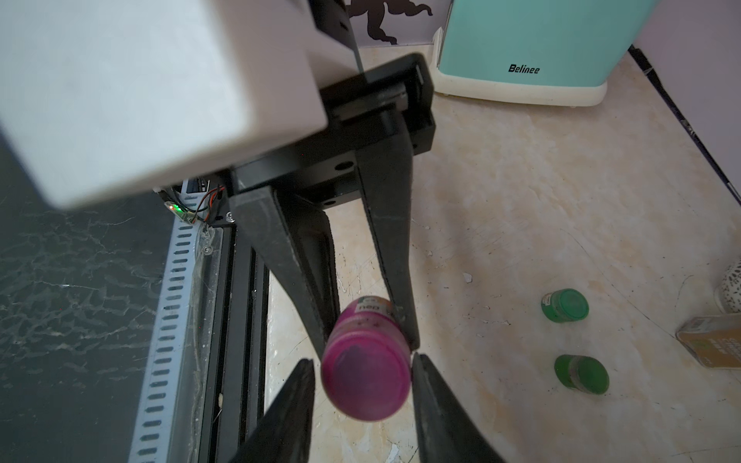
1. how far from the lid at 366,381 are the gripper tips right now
0.3cm
